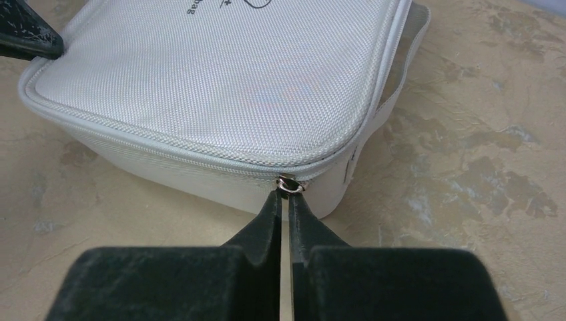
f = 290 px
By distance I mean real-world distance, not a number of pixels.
Pixel (549, 298) and pixel (125, 120) sit about 26.9 centimeters from each other.
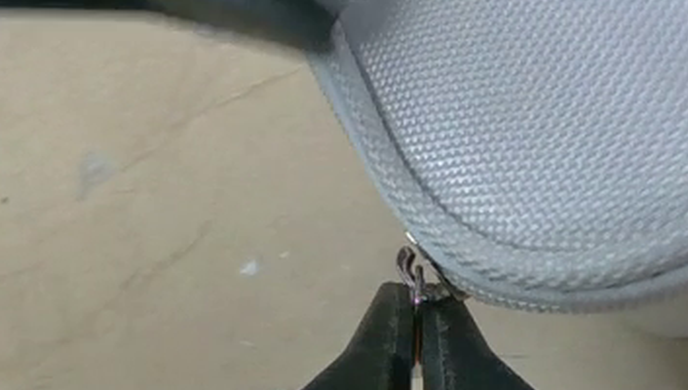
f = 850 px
Pixel (687, 209) and pixel (170, 217) sit about 20.9 centimeters from each other.
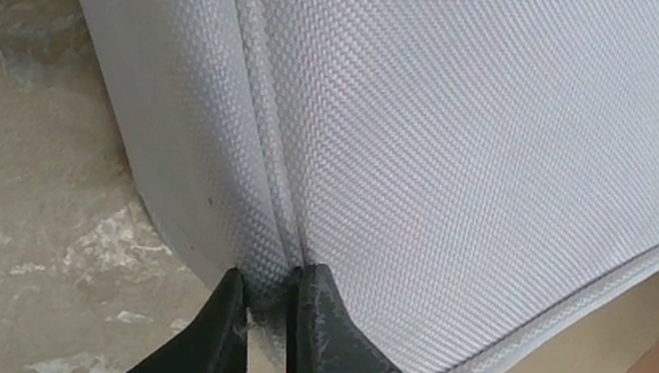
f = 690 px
Pixel (537, 209) and pixel (510, 32) sit about 4.9 centimeters from each other.
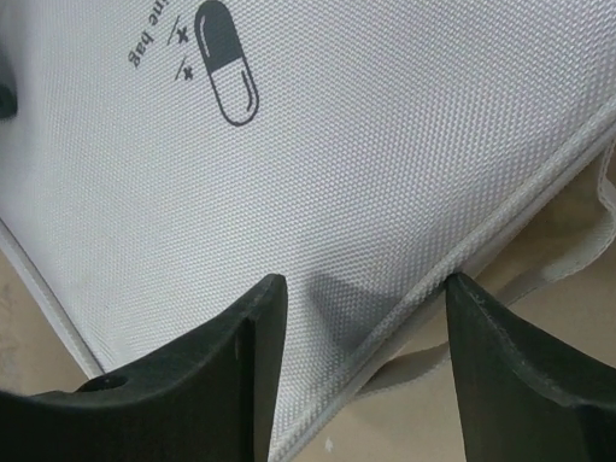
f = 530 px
Pixel (615, 319) and pixel (256, 278) sit about 14.0 centimeters from each other.
